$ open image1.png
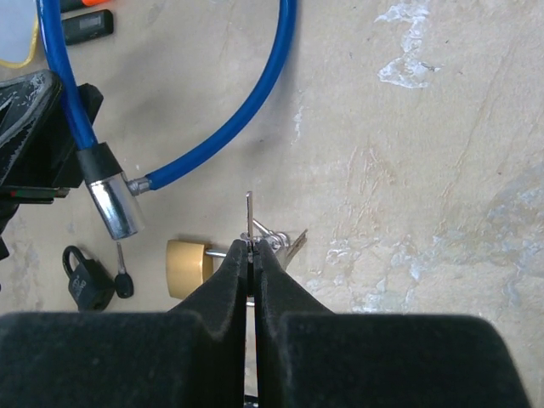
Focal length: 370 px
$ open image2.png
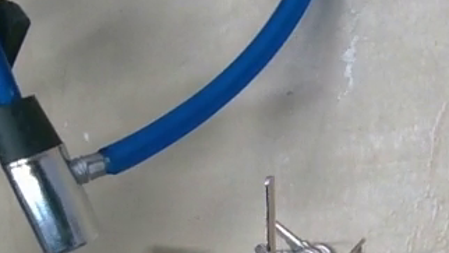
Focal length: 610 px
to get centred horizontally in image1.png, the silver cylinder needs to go right.
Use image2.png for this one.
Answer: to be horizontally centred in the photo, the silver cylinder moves right.
